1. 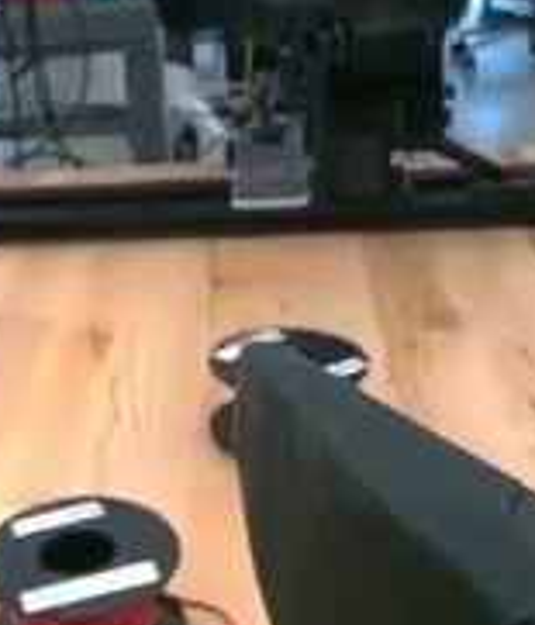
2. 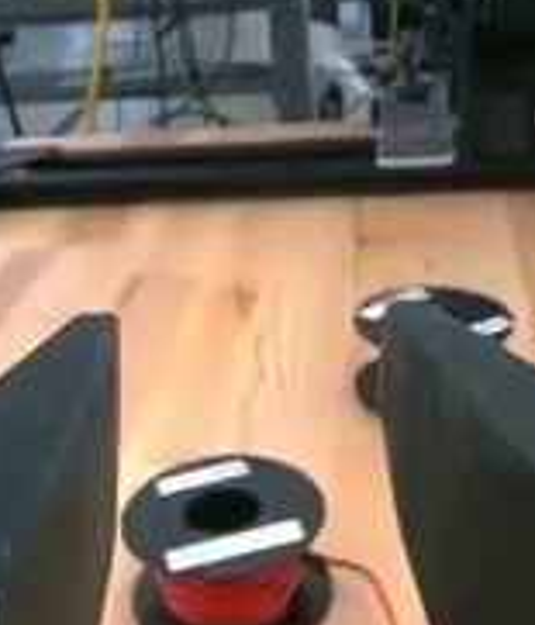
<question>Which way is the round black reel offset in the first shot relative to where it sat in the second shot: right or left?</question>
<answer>Left</answer>
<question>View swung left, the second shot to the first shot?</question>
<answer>No</answer>
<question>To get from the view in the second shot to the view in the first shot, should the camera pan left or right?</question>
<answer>Right</answer>
